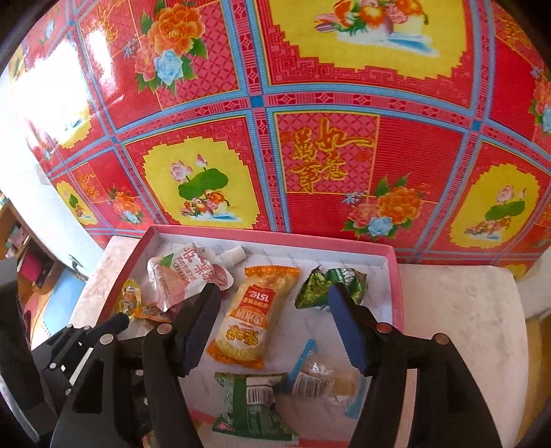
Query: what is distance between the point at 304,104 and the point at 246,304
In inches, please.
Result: 6.0 inches.
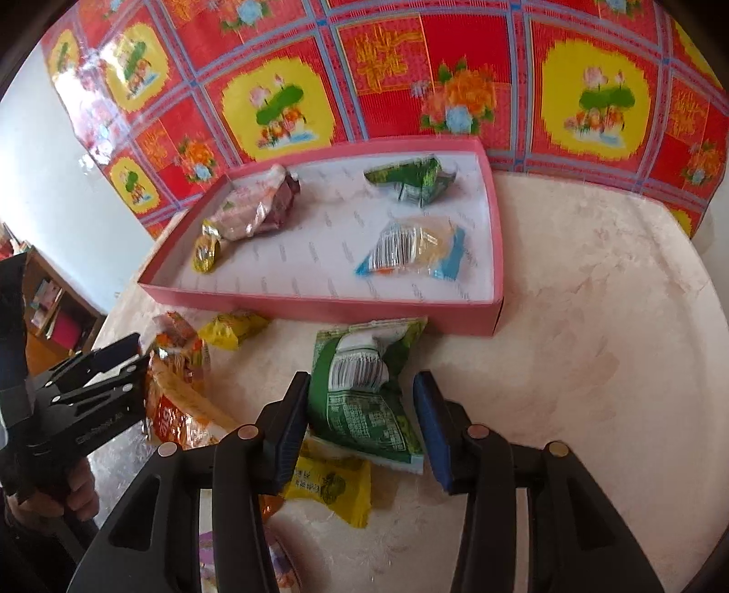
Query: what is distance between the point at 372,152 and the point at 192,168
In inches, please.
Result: 8.9 inches.
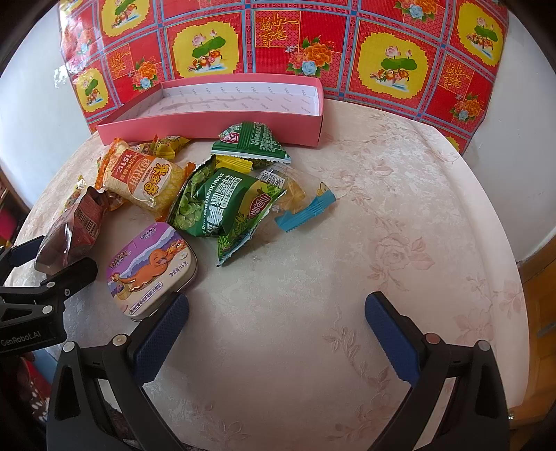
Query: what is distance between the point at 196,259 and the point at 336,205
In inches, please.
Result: 4.0 inches.
